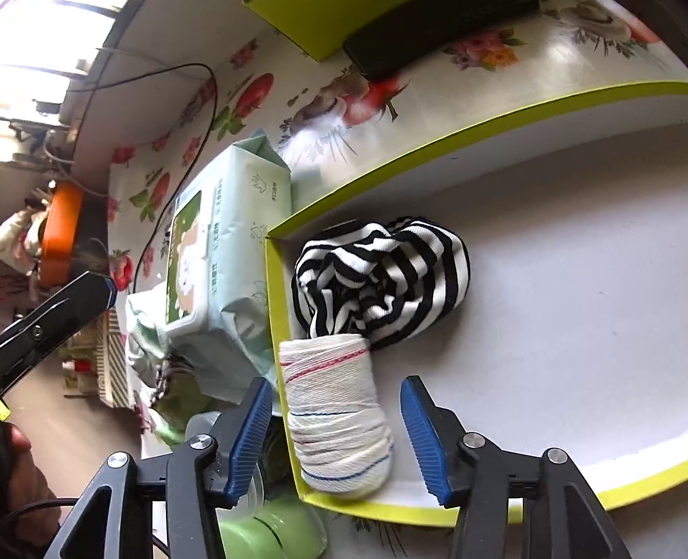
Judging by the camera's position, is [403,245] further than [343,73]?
No

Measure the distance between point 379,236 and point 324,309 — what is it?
41mm

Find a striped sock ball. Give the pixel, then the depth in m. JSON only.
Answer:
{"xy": [383, 273], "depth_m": 0.121}

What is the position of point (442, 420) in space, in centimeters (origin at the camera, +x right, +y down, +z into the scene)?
(3.2, 4.5, 8.4)

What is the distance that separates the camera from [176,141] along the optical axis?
41.7 centimetres

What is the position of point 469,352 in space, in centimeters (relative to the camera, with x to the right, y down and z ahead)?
(5.7, 3.2, 12.1)

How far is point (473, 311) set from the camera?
0.12 meters

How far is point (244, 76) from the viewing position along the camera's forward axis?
0.31m

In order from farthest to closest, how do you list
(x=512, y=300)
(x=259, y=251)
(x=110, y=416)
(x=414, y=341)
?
1. (x=110, y=416)
2. (x=259, y=251)
3. (x=414, y=341)
4. (x=512, y=300)

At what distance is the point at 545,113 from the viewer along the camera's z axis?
0.286ft

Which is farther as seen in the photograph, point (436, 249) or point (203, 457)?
point (436, 249)

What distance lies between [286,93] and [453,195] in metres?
0.21

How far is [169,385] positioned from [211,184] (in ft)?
0.54

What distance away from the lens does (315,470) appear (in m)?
0.11

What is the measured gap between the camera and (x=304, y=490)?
0.409 ft

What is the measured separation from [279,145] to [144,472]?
0.801ft

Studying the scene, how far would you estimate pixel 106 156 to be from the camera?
16.83 inches

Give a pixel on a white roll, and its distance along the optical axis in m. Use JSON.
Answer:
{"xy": [340, 413], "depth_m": 0.112}

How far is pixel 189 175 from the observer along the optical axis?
34.3 cm

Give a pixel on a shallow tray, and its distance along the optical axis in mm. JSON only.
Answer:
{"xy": [559, 324], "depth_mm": 99}

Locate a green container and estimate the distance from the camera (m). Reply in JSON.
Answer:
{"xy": [270, 540], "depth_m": 0.115}
